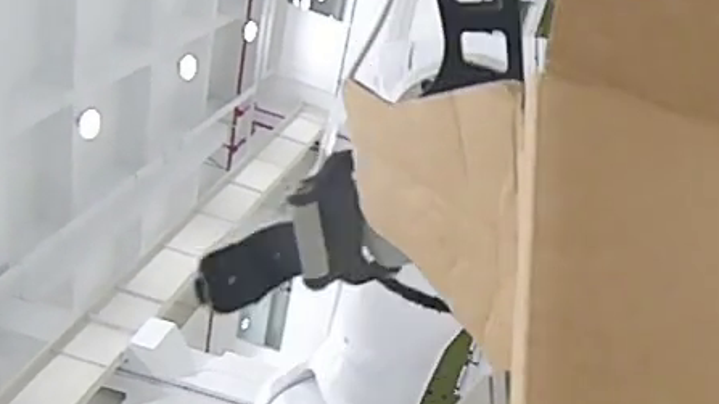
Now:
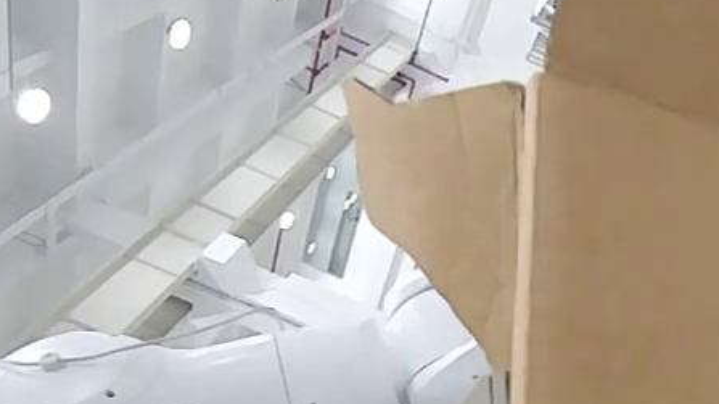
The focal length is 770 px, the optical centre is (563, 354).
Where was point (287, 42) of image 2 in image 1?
[201, 122]
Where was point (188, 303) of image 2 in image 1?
[121, 393]
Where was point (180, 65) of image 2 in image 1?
[93, 154]
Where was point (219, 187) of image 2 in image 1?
[143, 272]
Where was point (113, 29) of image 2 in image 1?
[19, 126]
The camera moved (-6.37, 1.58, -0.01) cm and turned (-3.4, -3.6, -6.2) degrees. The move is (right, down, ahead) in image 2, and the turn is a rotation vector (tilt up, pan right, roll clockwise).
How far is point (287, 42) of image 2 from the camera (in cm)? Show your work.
Match in image 1: (201, 122)
Lens distortion: small
Without the rotation = (201, 122) rotated by (3.4, 3.6, 6.2) degrees = (281, 43)
Parallax in x = 281 - 287 = -6 px, too small to triangulate
Depth by eye ≈ 622.0 cm
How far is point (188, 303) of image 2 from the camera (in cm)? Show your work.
Match in image 1: (121, 393)
Lens distortion: too large to triangulate
Depth by eye ≈ 537.1 cm
